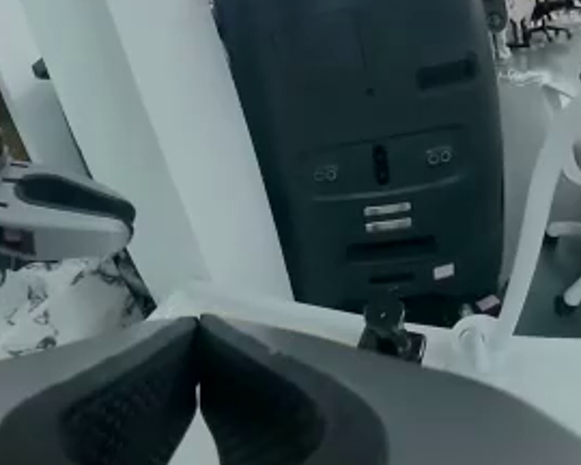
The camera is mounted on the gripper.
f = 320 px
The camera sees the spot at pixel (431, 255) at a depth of 785 millimeters.
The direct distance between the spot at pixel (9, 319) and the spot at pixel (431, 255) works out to 1171 millimeters.
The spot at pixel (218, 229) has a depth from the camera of 558 millimeters.
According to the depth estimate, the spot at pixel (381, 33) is 516 millimeters from the camera.
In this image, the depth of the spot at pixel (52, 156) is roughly 1042 millimeters.
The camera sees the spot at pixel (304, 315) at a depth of 464 millimeters.
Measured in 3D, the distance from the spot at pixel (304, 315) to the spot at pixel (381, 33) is 482 millimeters.
